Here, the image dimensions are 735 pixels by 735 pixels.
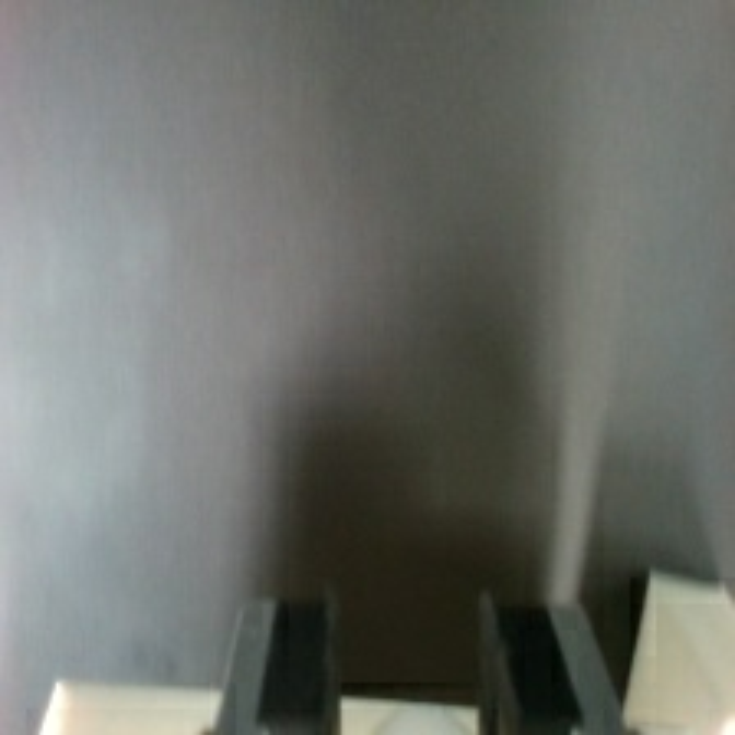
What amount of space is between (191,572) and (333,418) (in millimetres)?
42

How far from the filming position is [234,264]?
0.12 metres

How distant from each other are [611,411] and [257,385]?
8.5cm

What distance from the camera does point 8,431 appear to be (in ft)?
0.40

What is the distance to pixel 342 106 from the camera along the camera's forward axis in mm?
110

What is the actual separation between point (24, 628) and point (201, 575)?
4.6 centimetres

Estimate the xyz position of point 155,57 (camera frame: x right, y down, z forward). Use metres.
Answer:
(-0.045, -0.035, 0.107)

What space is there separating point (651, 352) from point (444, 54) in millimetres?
63

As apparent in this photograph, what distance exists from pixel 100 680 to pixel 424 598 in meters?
0.08

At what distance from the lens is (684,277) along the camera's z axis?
120mm

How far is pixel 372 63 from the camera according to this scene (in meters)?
0.11

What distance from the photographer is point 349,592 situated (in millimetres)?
131

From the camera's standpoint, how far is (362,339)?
4.71 inches

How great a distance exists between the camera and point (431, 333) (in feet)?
0.39

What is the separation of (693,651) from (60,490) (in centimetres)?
14.8

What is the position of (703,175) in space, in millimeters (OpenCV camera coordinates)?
(73, -23, 115)

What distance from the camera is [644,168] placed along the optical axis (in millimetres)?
115

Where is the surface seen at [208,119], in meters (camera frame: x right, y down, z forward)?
(-0.035, -0.029, 0.110)
